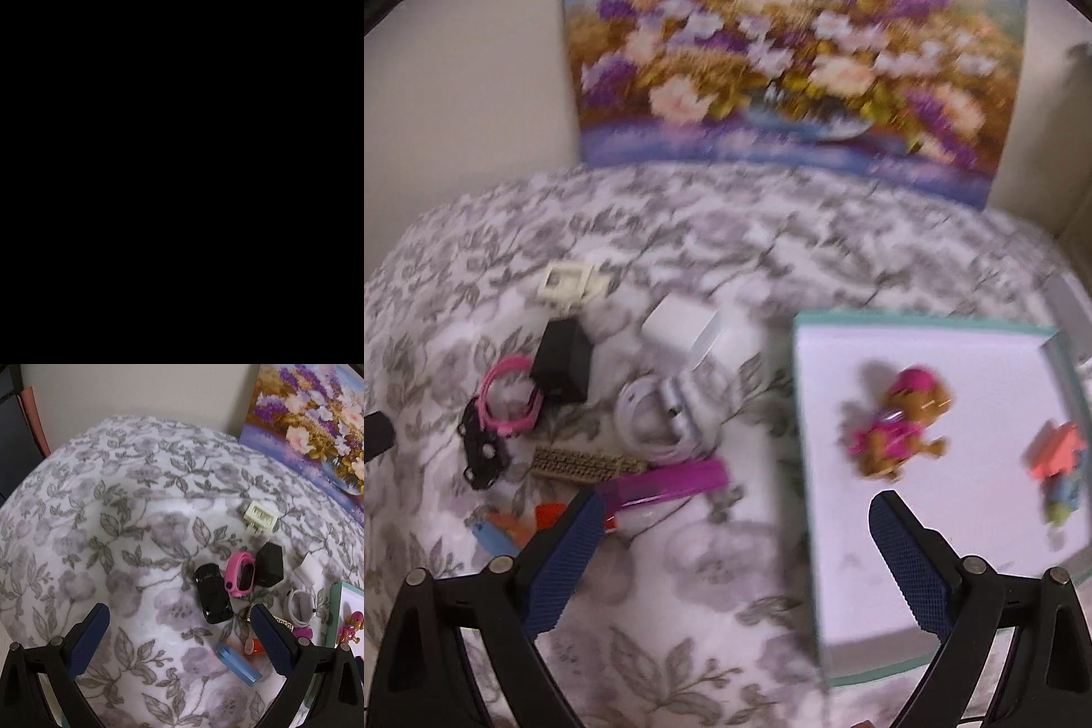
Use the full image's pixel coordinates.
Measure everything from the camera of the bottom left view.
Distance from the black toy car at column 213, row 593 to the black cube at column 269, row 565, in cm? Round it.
about 8 centimetres
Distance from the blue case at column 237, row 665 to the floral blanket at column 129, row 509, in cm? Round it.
about 26 centimetres
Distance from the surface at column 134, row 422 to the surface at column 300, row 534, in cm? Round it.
about 56 centimetres
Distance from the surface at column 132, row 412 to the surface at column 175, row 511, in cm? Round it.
about 51 centimetres
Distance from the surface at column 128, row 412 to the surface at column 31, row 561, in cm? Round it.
about 59 centimetres
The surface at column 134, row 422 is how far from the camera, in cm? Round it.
about 44 centimetres
